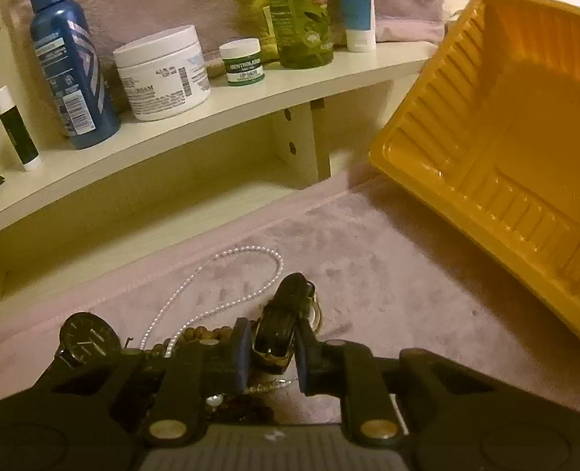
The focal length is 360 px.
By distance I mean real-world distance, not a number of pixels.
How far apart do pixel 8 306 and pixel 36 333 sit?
79 mm

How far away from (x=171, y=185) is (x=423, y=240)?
0.232 m

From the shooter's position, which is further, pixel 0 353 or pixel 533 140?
pixel 533 140

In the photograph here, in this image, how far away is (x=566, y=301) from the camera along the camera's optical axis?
137 millimetres

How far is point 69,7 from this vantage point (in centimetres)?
16.7

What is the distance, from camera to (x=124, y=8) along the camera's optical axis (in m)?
0.210

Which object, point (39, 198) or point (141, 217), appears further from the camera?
point (141, 217)

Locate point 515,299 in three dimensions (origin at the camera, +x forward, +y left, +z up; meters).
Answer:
(0.185, -0.138, -0.039)

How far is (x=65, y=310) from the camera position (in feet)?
0.750

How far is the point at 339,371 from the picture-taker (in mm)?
92

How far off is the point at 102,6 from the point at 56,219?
0.201m

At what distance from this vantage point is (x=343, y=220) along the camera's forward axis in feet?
0.858

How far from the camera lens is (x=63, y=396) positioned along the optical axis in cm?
6.0

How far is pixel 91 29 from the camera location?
0.204m

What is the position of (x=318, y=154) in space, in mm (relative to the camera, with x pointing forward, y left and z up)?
(285, -24, 66)

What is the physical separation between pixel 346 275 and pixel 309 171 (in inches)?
4.63

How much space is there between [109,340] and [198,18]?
250 mm

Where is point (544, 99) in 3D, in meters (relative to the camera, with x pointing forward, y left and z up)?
(0.234, -0.220, 0.118)

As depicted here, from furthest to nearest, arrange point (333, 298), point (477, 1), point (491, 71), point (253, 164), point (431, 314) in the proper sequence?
point (253, 164), point (491, 71), point (477, 1), point (333, 298), point (431, 314)

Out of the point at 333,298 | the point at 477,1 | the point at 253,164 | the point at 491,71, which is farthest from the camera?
the point at 253,164

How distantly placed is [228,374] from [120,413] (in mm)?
32

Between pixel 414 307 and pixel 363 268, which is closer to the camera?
pixel 414 307

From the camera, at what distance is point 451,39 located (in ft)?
0.801
